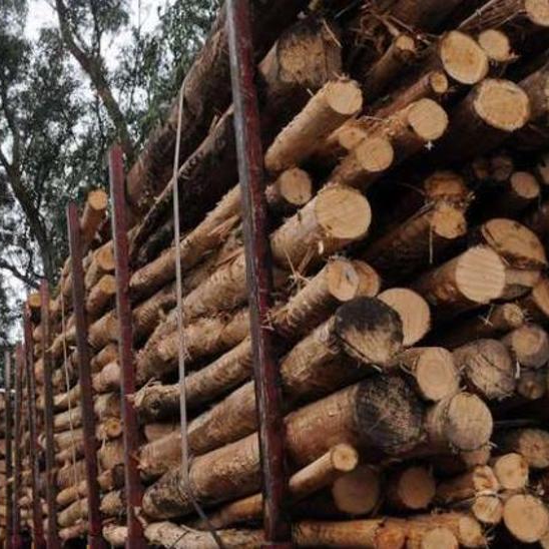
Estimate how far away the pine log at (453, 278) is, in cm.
326.0
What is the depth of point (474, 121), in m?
3.264
